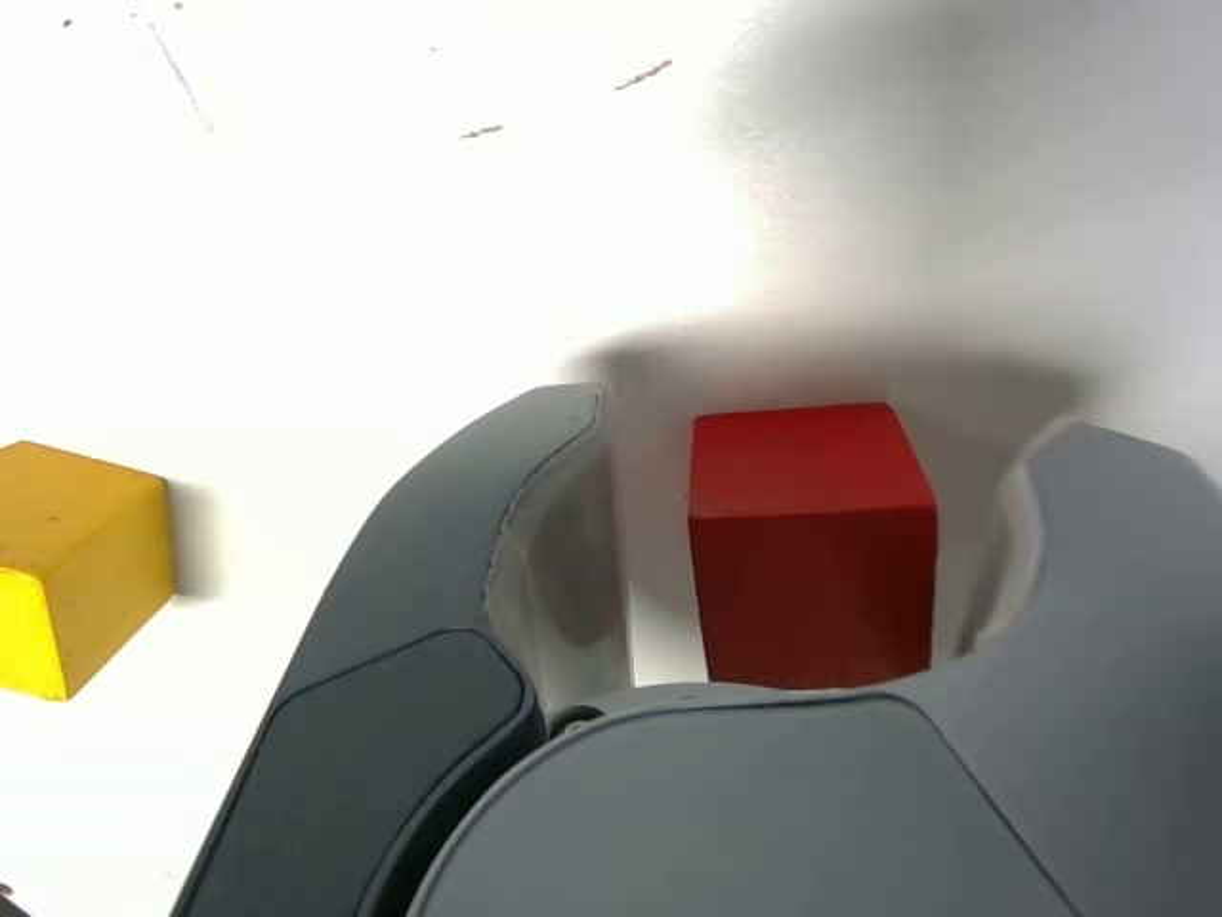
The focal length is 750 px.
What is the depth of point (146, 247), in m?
0.157
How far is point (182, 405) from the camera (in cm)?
17.6
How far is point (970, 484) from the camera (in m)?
0.158
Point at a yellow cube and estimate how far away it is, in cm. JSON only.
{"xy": [67, 566], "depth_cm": 16.0}
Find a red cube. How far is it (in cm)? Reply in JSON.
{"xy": [814, 537], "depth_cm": 11.7}
